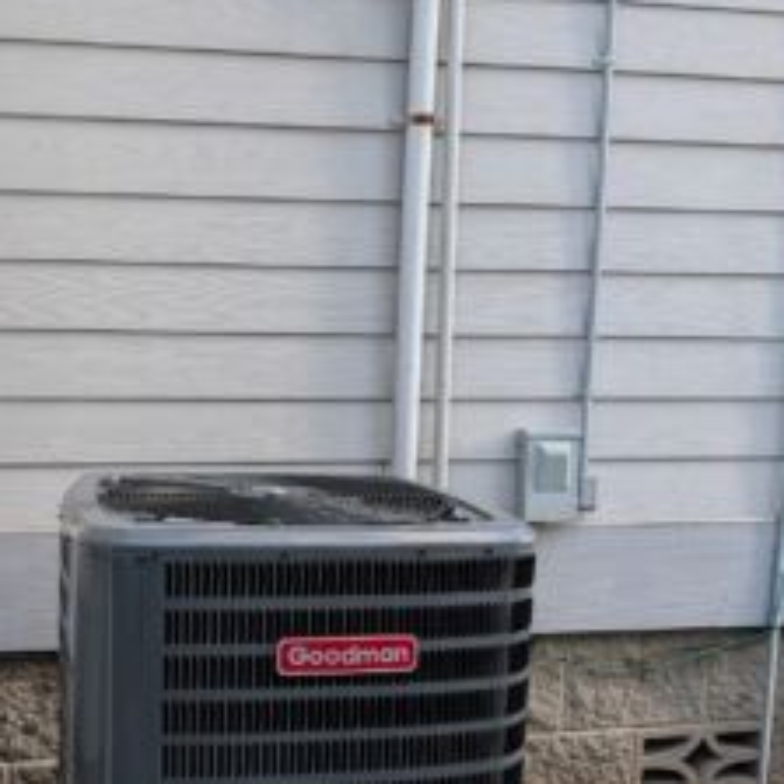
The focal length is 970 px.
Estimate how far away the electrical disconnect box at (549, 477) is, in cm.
235.0
